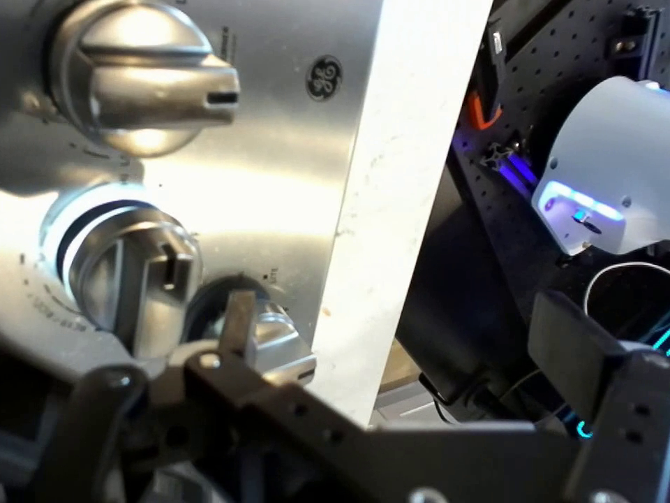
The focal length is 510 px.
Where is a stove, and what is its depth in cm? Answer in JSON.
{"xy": [264, 147], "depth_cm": 19.3}
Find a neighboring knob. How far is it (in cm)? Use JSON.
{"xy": [145, 84], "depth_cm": 12.1}
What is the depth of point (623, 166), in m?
0.467
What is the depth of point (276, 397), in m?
0.094
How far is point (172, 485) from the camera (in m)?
0.283
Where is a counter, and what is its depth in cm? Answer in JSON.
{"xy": [382, 209], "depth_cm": 26.1}
